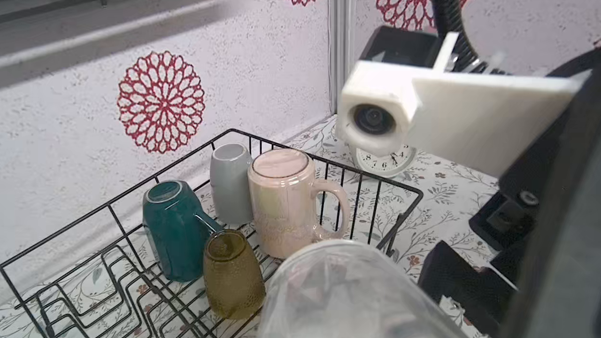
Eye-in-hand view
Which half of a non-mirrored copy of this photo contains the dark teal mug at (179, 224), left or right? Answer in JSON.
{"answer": "left"}
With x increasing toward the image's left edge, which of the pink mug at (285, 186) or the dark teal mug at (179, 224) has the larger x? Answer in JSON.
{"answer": "the dark teal mug"}
